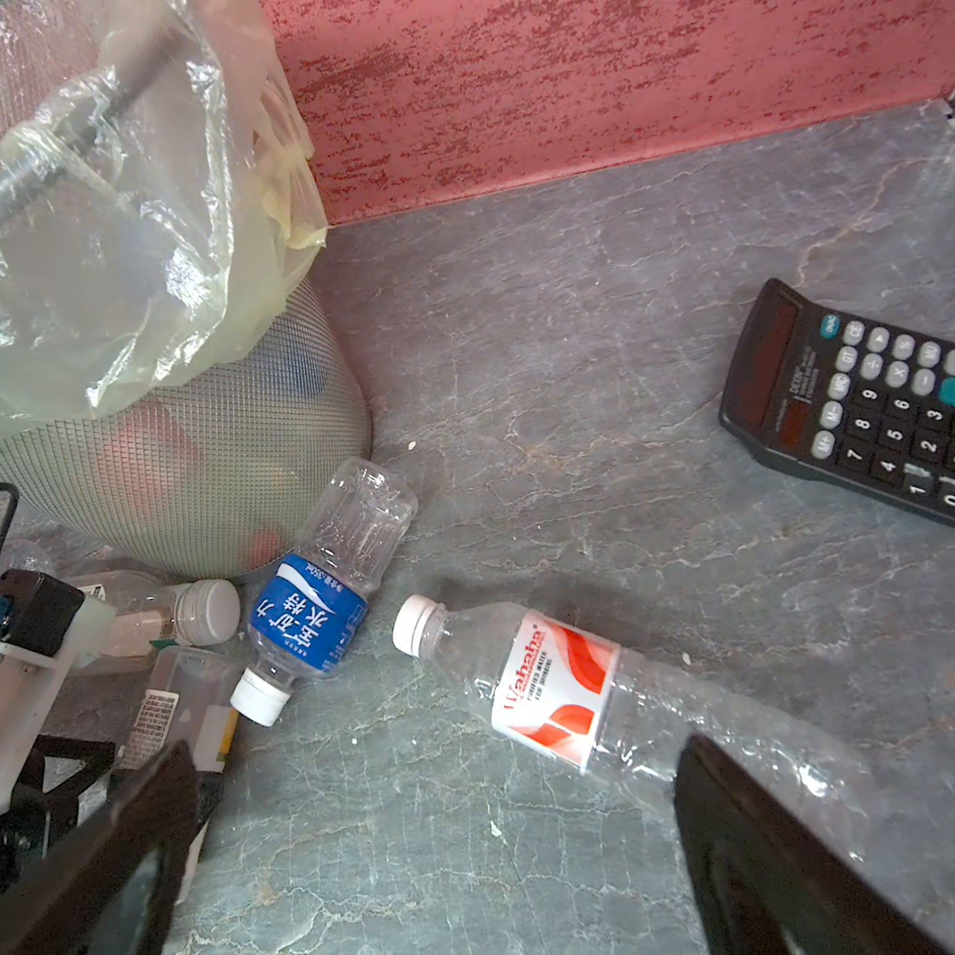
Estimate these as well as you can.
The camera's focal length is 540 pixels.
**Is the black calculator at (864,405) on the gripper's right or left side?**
Right.

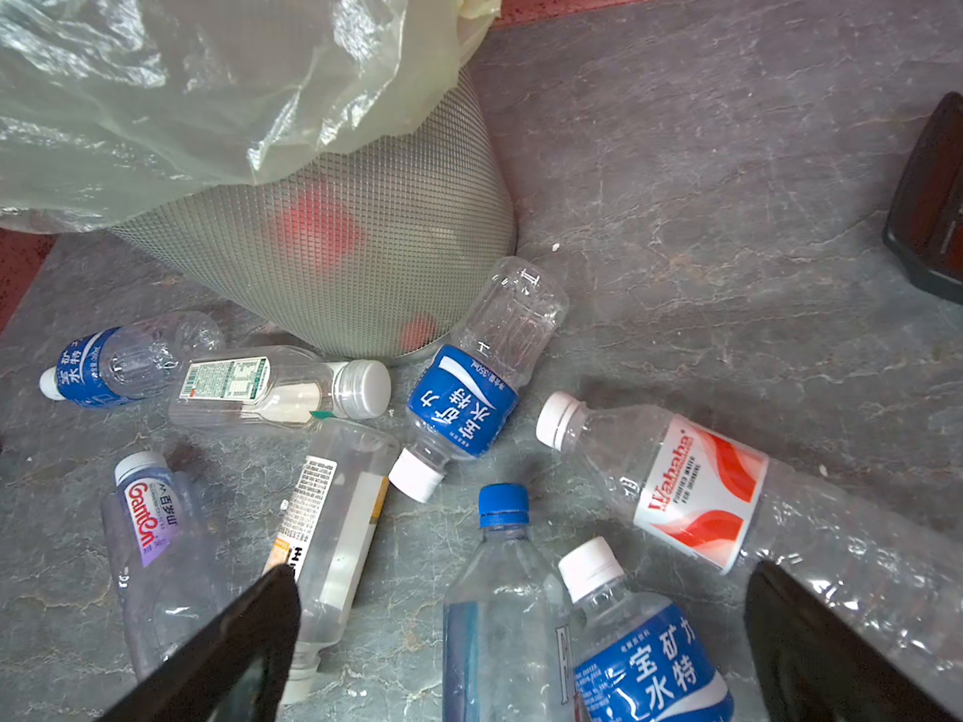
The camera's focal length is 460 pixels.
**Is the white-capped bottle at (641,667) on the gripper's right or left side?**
Right.

